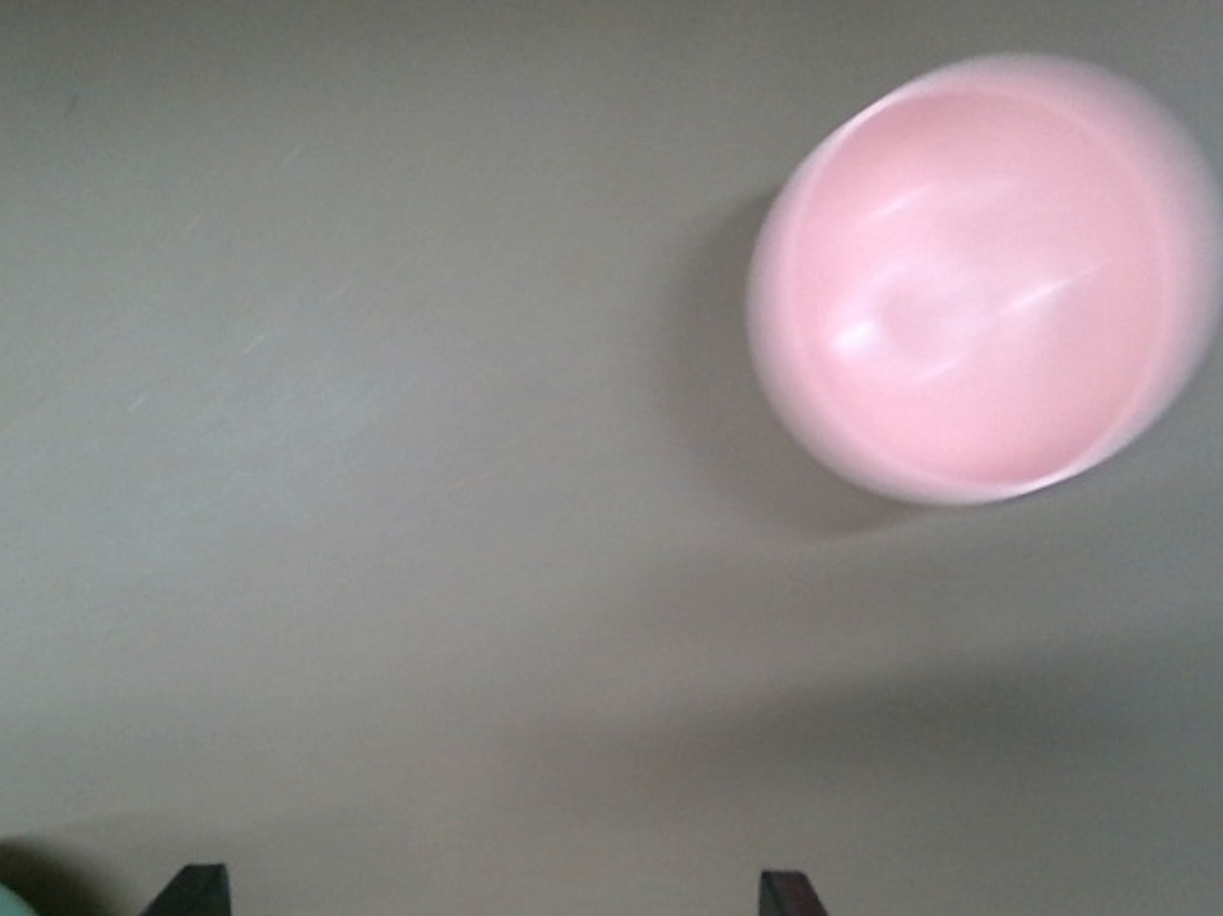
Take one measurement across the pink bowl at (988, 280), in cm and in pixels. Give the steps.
Actual span ≈ 13.8 cm
Edges: (893, 93), (1082, 473)
Apparent span = sqrt((1082 - 893)^2 + (473 - 93)^2) = 424 px
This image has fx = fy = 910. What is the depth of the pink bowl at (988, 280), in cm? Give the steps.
Depth = focal length * actual span / apparent span = 910 * 13.8 / 424 = 29.6 cm
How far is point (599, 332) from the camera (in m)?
0.354
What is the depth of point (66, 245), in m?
0.372
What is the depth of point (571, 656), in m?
0.370
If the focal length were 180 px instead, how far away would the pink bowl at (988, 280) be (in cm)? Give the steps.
Depth = focal length * actual span / apparent span = 180 * 13.8 / 424 = 5.9 cm
